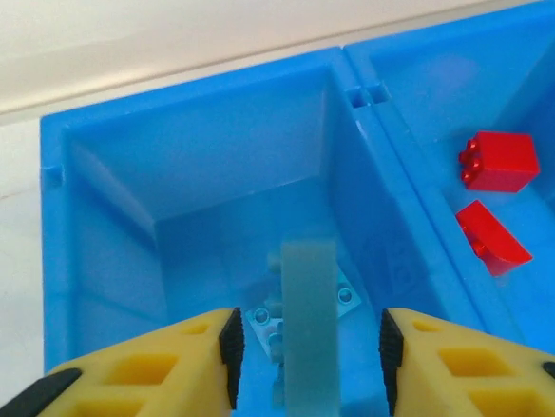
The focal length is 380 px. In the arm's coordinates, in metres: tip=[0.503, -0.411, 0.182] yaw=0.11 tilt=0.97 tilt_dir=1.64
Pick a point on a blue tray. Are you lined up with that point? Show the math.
Blue tray: at (178, 186)
Where the gripper would land, going straight down: (310, 327)
Offset right in the image ≈ -0.077 m
Offset up in the image ≈ 0.103 m
Image right, in the arm's axes = (cos(yaw), sin(yaw)) = (cos(0.11), sin(0.11)) = (0.994, 0.110)
Image up, in the arm's axes = (-sin(yaw), cos(yaw)) = (-0.110, 0.994)
Move = offset right × image right + offset up × image up = -0.077 × (0.994, 0.110) + 0.103 × (-0.110, 0.994) = (-0.088, 0.094) m
New position = tip + move = (0.503, -0.411) + (-0.088, 0.094) = (0.415, -0.317) m
Distance to move = √((-0.088)² + 0.094²) = 0.129 m
Lined up (within 0.02 m)? 0.129 ≥ 0.02, so no
